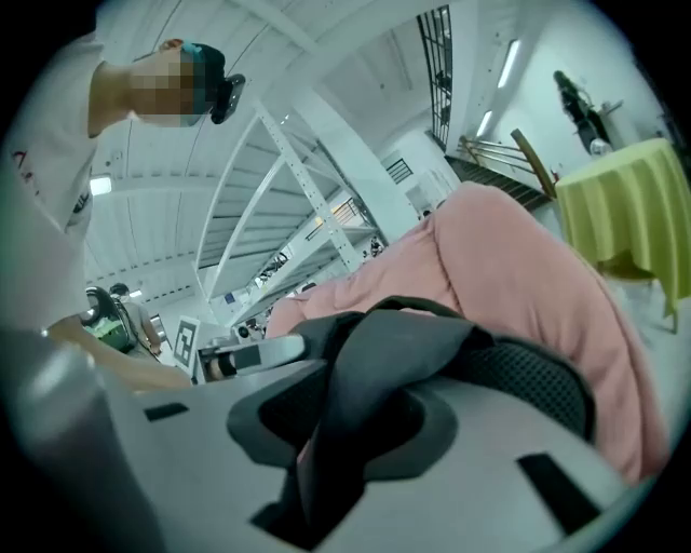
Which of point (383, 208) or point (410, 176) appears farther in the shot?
point (410, 176)

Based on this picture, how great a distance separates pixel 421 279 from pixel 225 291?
6.921ft

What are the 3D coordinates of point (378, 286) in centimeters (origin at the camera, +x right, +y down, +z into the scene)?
(6.3, 1.7, 31.9)

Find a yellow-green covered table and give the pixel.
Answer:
(632, 217)

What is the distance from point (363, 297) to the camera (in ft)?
1.10

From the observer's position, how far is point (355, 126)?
400.1cm

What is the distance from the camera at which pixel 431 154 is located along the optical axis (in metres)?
2.27

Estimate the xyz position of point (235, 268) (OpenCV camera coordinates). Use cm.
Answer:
(-102.8, -9.2, 133.9)

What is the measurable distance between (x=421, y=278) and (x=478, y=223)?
0.13 metres

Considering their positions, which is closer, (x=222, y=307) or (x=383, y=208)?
(x=383, y=208)

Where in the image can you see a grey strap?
[378,379]

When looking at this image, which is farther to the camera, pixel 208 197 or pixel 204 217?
pixel 204 217

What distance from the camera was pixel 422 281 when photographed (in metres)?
0.28

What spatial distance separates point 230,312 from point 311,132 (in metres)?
5.22

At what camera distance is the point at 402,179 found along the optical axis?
5.49 meters

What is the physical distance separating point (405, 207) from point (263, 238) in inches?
42.05

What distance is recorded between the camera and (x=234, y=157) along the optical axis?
76.1 centimetres

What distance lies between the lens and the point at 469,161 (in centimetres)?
340.2

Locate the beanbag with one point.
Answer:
(518, 271)

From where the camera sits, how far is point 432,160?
235.6 cm
